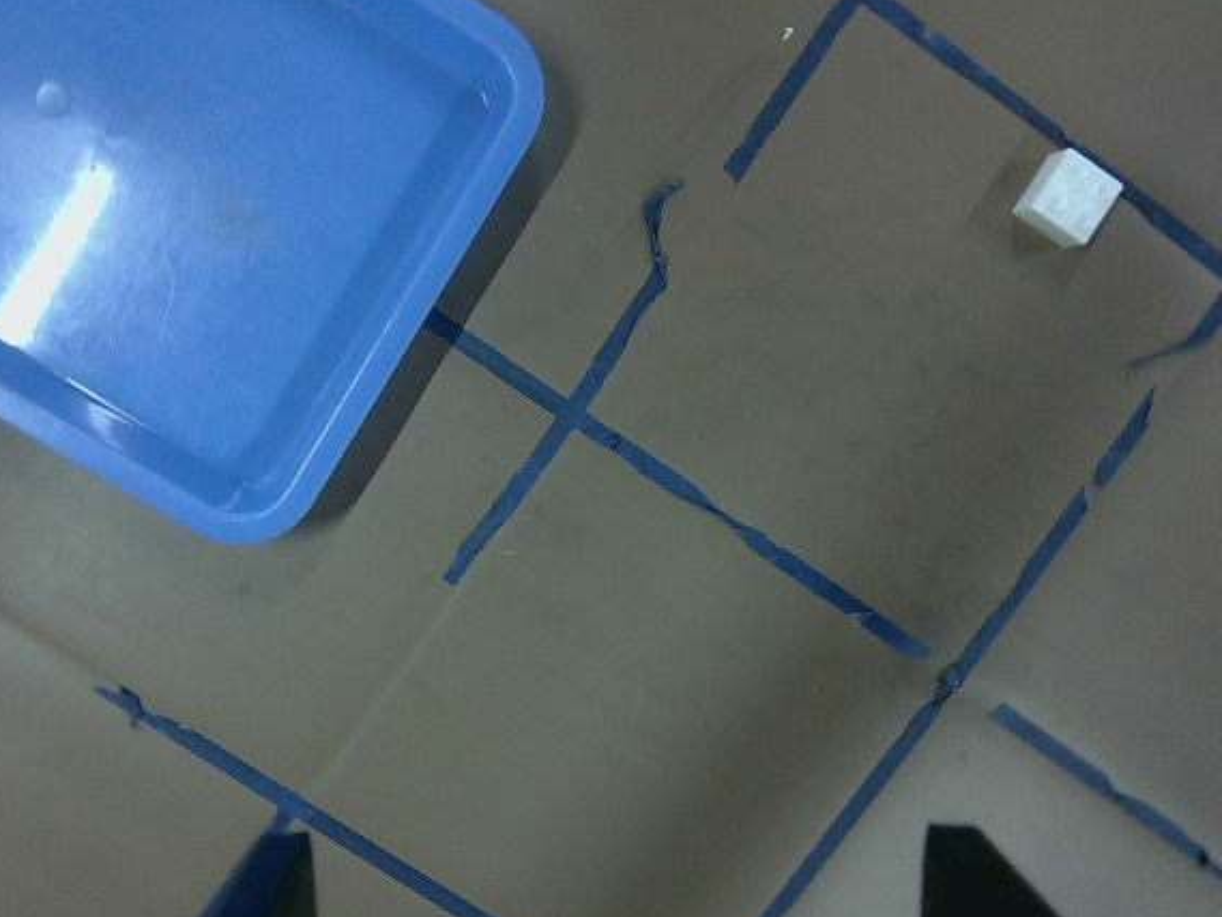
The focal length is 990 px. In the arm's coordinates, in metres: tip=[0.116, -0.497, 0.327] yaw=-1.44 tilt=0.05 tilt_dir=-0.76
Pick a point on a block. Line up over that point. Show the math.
Block: pixel (1072, 192)
Where the gripper would land: (542, 567)
Offset right in the image ≈ 0.248 m
Offset up in the image ≈ 0.174 m
Image right, in the arm's axes = (cos(yaw), sin(yaw)) = (cos(-1.44), sin(-1.44)) = (0.130, -0.991)
Image up, in the arm's axes = (-sin(yaw), cos(yaw)) = (0.991, 0.130)
Move = offset right × image right + offset up × image up = 0.248 × (0.130, -0.991) + 0.174 × (0.991, 0.130) = (0.205, -0.223) m
Target = tip + move = (0.116, -0.497) + (0.205, -0.223) = (0.321, -0.720) m
Length of the move = √(0.205² + (-0.223)²) = 0.303 m
Lined up to begin with (within 0.02 m)? 0.303 ≥ 0.02, so no
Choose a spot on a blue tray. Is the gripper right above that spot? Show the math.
Blue tray: pixel (164, 213)
Where the gripper would land: (542, 567)
Offset right in the image ≈ -0.173 m
Offset up in the image ≈ 0.171 m
Image right, in the arm's axes = (cos(yaw), sin(yaw)) = (cos(-1.44), sin(-1.44)) = (0.130, -0.991)
Image up, in the arm's axes = (-sin(yaw), cos(yaw)) = (0.991, 0.130)
Move = offset right × image right + offset up × image up = -0.173 × (0.130, -0.991) + 0.171 × (0.991, 0.130) = (0.147, 0.194) m
Target = tip + move = (0.116, -0.497) + (0.147, 0.194) = (0.263, -0.303) m
Length of the move = √(0.147² + 0.194²) = 0.243 m
Lined up (within 0.02 m)? 0.243 ≥ 0.02, so no
